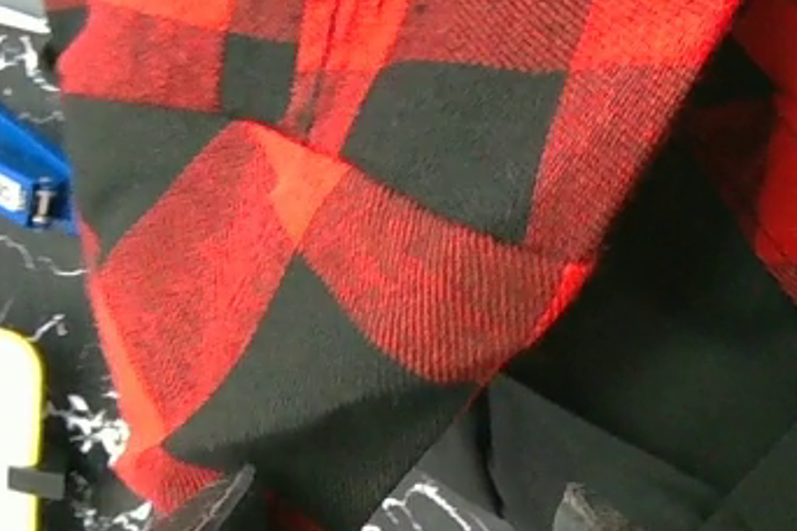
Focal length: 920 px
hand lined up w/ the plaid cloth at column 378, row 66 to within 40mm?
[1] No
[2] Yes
1
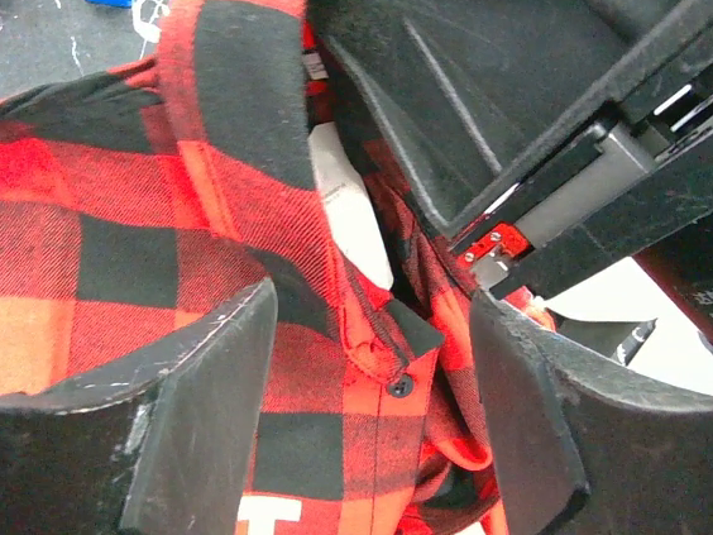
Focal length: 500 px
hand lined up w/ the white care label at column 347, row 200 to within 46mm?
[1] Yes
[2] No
1
